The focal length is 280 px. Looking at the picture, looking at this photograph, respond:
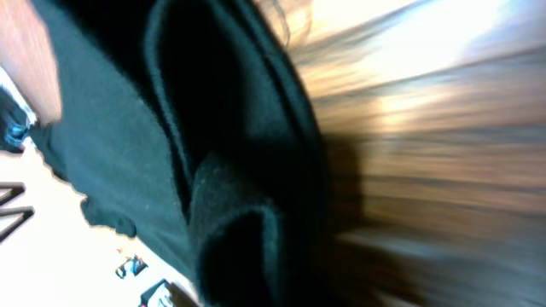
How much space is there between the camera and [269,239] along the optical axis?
8.8 cm

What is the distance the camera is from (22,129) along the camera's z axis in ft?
1.903
